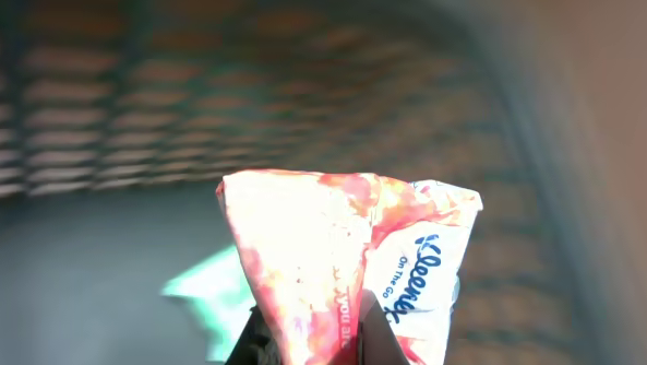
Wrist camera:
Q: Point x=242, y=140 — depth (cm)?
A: 26.5
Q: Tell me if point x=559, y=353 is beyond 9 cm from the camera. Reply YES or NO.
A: YES
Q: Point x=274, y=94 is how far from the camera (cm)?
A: 22.1
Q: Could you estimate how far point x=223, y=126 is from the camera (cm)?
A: 23.8
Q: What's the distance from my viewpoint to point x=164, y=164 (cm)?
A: 26.3
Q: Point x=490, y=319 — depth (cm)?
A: 24.1
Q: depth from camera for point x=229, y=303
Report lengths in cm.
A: 30.3
